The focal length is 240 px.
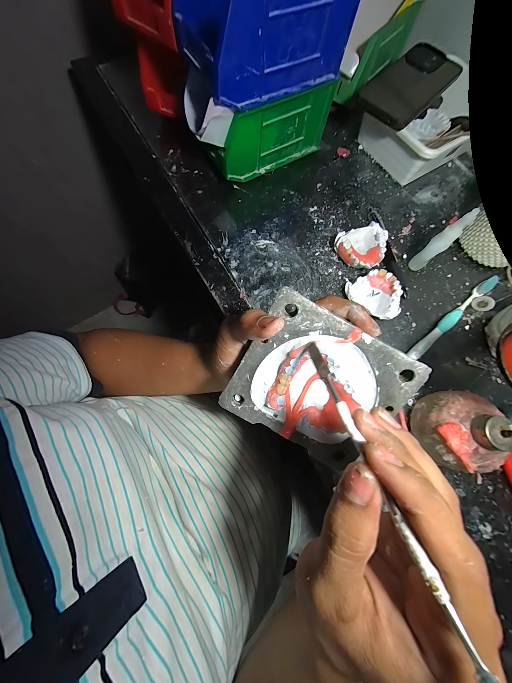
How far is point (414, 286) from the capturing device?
0.316 metres

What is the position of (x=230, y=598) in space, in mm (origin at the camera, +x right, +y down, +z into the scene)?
(-24, 248, 227)

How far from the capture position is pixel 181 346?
0.905ft

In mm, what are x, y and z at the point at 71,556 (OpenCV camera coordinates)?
(-119, 139, 153)

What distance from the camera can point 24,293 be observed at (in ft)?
2.750

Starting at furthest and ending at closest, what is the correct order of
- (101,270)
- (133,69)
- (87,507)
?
1. (101,270)
2. (133,69)
3. (87,507)

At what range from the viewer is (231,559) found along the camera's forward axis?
232mm

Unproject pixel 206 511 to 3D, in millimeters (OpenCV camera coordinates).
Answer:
(-49, 168, 234)

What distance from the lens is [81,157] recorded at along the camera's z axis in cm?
54.6

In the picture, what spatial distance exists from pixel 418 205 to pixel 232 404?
1.301 ft

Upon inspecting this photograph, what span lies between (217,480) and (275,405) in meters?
0.127

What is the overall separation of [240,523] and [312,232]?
36.6cm

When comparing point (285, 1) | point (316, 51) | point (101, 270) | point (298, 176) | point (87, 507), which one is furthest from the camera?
point (101, 270)

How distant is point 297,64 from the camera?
0.845ft

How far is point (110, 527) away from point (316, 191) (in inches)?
17.70

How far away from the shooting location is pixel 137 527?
191mm

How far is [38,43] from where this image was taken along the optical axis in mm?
381

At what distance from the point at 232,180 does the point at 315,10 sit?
16.8 centimetres

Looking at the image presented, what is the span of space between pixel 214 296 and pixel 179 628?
0.299 meters

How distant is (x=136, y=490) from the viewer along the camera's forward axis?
203 mm

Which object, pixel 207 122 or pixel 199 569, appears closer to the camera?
pixel 199 569

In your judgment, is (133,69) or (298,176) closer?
(298,176)

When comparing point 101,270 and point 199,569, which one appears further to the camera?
point 101,270
